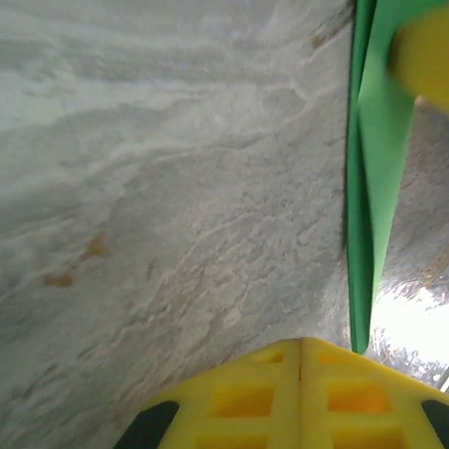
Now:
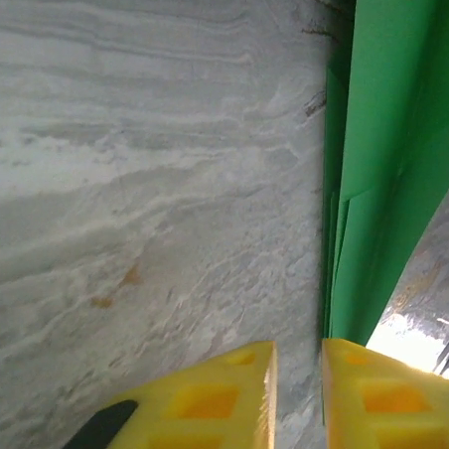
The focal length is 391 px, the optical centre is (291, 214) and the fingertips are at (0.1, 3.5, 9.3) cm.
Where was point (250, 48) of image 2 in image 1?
out of view
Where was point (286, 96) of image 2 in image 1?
[287, 21]
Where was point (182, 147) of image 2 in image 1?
[151, 80]
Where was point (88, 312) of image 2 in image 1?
[42, 293]
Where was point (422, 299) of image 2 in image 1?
out of view
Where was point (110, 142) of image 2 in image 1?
[48, 68]
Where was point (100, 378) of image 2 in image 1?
[67, 374]
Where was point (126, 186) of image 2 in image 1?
[77, 129]
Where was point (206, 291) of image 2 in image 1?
[198, 265]
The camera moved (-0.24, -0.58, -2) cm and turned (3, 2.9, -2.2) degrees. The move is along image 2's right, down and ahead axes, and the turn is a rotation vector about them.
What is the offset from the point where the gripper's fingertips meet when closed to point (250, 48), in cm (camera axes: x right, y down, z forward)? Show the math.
Match in image 1: out of view, so can't triangulate
Depth by eye ~ 9.6 cm
Right of the camera = (x - centre x) * depth / focal length = (250 - 291) * 9.6 / 391 = -1.0 cm
Down from the camera = (y - centre y) * depth / focal length = (48 - 214) * 9.6 / 391 = -4.1 cm
From the fingertips = (right, down, depth) - fingertips = (-1.0, -4.1, 9.6) - (0.1, 3.5, 9.3) = (-1.1, -7.6, 0.3) cm
Would the fingertips close on that exact spot? no
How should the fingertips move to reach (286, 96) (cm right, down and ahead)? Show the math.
Match in image 1: (287, 21)
Lens distortion: small
With the camera's turn undone = (287, 21) rotated by (-3, -2.9, 2.2) degrees = (274, 45)
Shift in y = 45 - 96 = -51 px
Pixels from centre = 45 - 214 = -169 px
Depth = (focal length * move down - pixels from centre * move ahead) / shift = (391 * (-0.58) - (-169) * (-2)) / (-51) = (-226.78 - 338) / (-51) = -564.78 / (-51) = 11.1 cm
Right of the camera = (x - centre x) * depth / focal length = (286 - 291) * 11.1 / 391 = -0.1 cm
Down from the camera = (y - centre y) * depth / focal length = (96 - 214) * 11.1 / 391 = -3.3 cm
From the fingertips = (right, down, depth) - fingertips = (-0.1, -3.3, 11.1) - (0.1, 3.5, 9.3) = (-0.2, -6.8, 1.8) cm
Would the fingertips close on that exact spot? no
